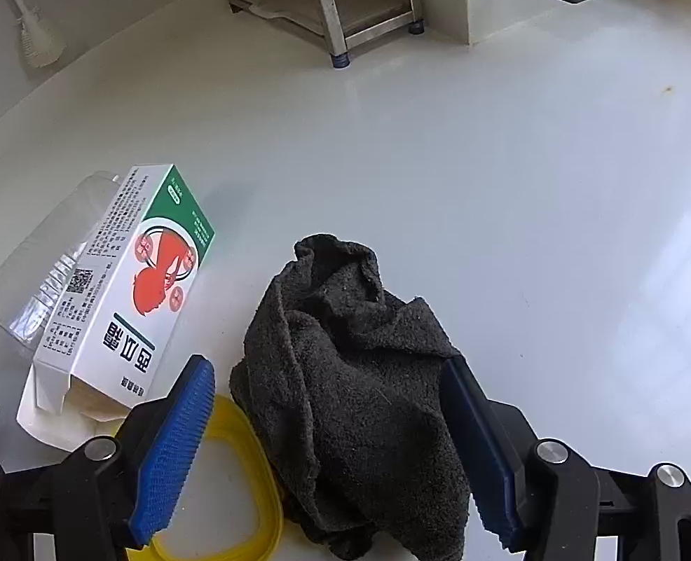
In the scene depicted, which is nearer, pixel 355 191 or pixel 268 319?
pixel 268 319

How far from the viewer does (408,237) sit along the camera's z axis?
188mm

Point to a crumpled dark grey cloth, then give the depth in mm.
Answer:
[344,349], 131 mm

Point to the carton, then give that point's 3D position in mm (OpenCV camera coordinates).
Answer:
[142, 293], at (-81, 6, 159)

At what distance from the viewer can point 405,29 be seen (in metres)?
0.291

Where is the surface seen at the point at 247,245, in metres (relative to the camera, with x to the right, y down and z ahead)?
(-0.047, -0.017, 0.203)

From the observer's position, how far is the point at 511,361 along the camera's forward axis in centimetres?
14.9

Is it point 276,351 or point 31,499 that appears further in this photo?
point 276,351

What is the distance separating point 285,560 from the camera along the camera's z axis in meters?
0.125

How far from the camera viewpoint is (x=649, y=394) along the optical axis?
0.129 m

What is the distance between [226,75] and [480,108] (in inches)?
7.78

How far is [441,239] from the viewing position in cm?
18.4

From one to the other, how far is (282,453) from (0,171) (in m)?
0.429

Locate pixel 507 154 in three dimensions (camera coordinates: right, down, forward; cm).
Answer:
(8.3, -6.4, 20.4)

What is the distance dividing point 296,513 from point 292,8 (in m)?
0.336

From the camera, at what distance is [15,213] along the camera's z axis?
272 mm

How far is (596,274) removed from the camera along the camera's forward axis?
0.160 metres

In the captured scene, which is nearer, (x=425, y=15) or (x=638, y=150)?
(x=638, y=150)

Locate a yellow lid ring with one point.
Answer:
(247, 524)

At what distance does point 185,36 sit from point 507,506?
1.556ft

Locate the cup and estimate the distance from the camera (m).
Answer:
(45,278), 0.147 m
